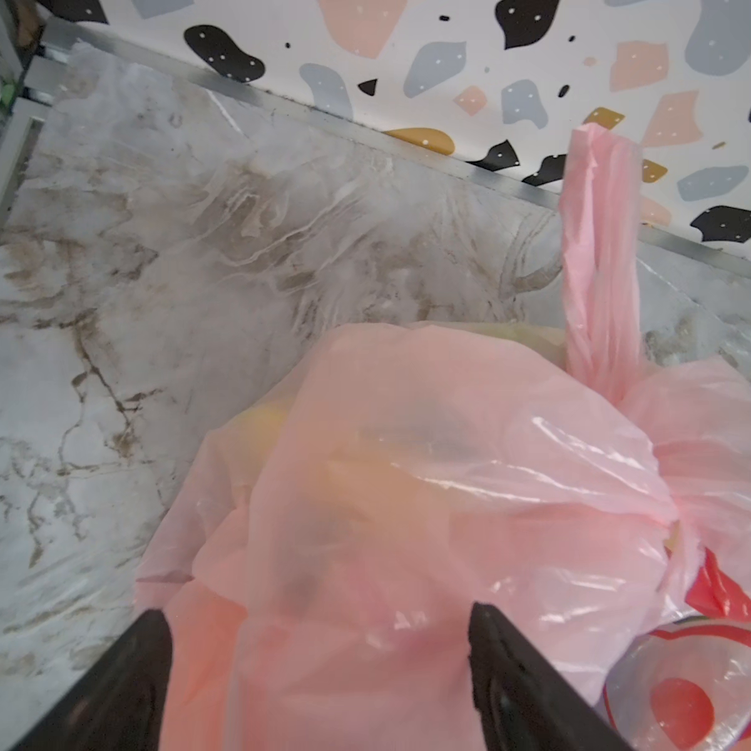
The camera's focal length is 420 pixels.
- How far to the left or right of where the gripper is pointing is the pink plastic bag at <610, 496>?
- right by 2.8 inches
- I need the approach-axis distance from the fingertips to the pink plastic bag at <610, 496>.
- ~0.8 inches
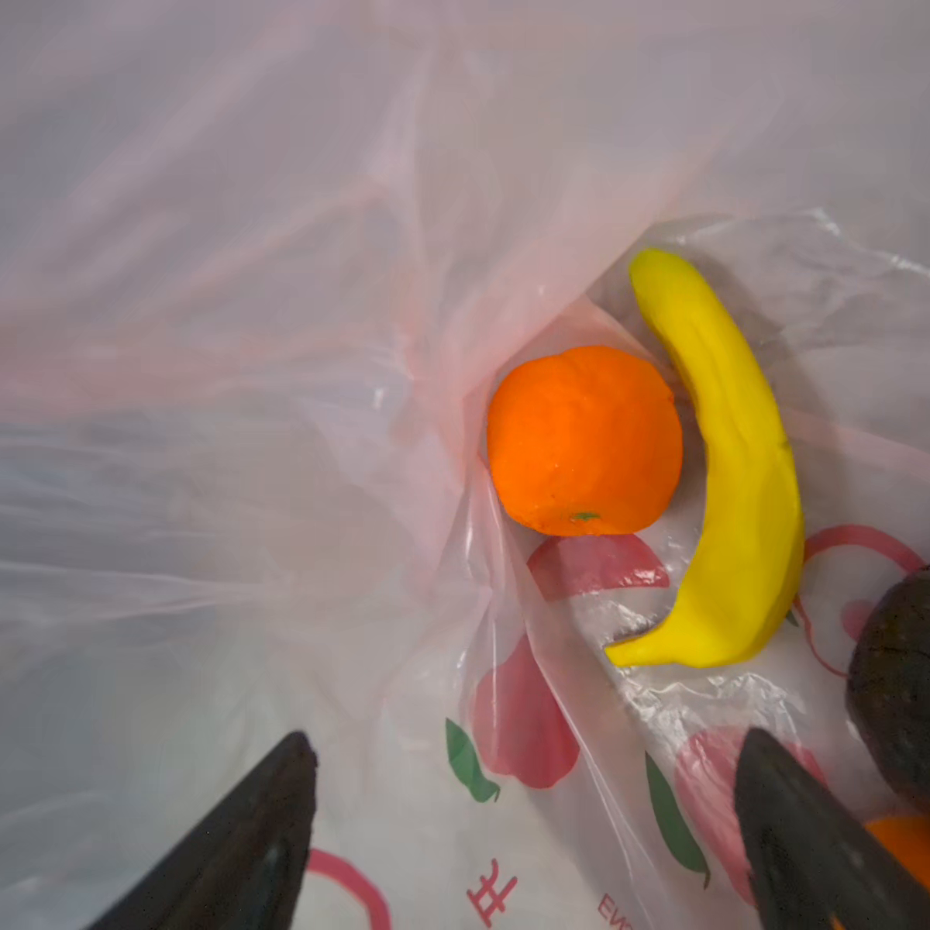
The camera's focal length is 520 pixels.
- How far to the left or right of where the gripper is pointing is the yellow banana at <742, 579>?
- right by 2.8 inches
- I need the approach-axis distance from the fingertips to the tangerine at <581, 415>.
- ~3.7 inches
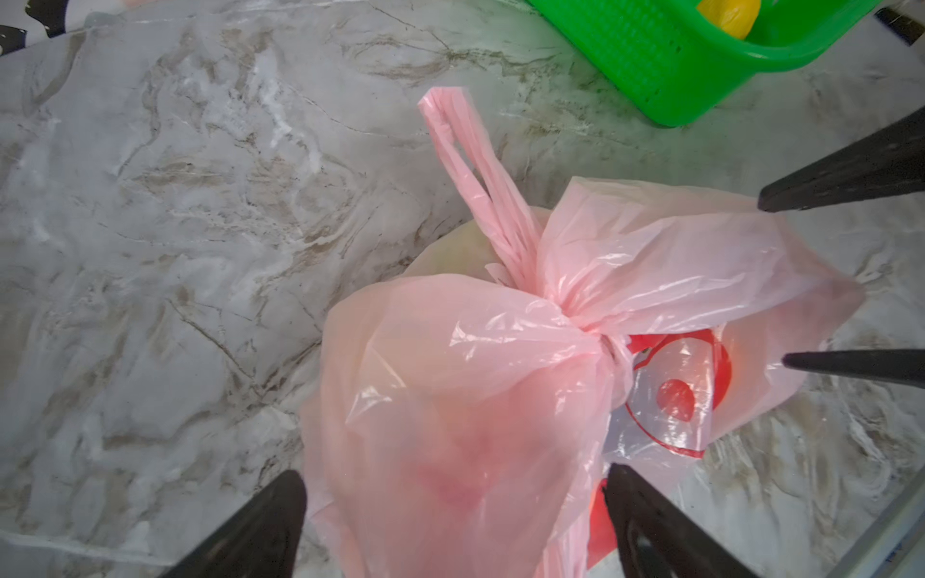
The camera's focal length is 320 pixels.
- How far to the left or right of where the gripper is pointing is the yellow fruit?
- right by 10.0 inches
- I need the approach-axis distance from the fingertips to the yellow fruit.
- ~12.0 inches
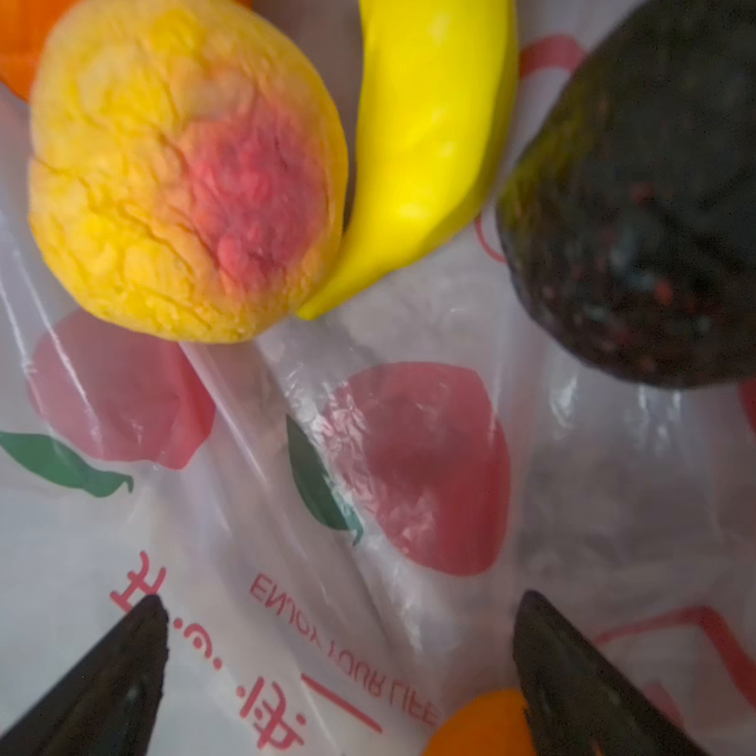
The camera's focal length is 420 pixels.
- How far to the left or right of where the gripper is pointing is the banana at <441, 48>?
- right by 0.8 inches
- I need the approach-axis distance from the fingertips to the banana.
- ~1.5 inches
